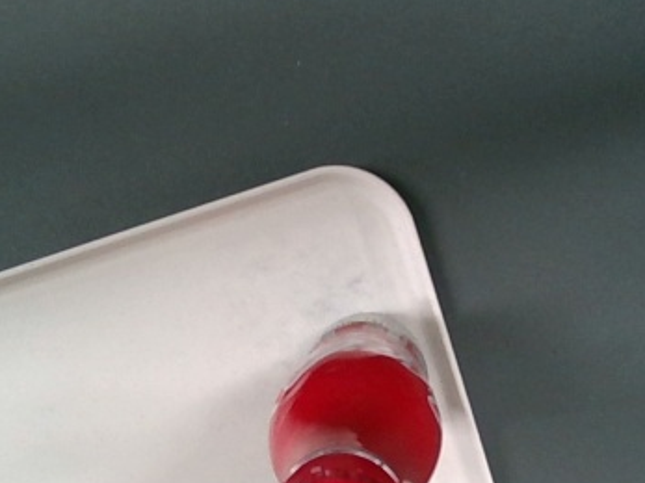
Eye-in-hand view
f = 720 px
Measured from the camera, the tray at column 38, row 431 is 32 centimeters away.
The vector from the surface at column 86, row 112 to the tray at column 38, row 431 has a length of 14 centimeters.
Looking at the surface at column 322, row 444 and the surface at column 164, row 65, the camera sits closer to the surface at column 322, row 444.
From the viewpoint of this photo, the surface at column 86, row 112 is 32 centimeters away.
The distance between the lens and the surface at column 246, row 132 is 31 centimeters.
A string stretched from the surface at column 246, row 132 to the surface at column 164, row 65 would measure 4 centimeters.
